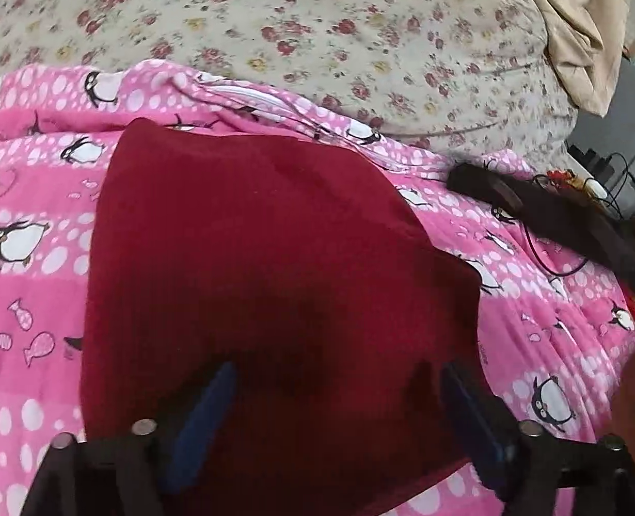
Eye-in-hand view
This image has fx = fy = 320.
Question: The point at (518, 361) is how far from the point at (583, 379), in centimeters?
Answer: roughly 9.4 cm

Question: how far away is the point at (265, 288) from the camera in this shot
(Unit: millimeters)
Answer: Its depth is about 138 mm.

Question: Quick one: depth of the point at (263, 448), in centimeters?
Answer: Its depth is about 10.0 cm.

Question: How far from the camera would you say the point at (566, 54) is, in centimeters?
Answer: The camera is 44.4 cm from the point at (566, 54).

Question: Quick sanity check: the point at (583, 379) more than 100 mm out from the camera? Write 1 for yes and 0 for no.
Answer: 1

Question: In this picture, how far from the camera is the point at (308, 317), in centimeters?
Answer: 13.6 cm, roughly.

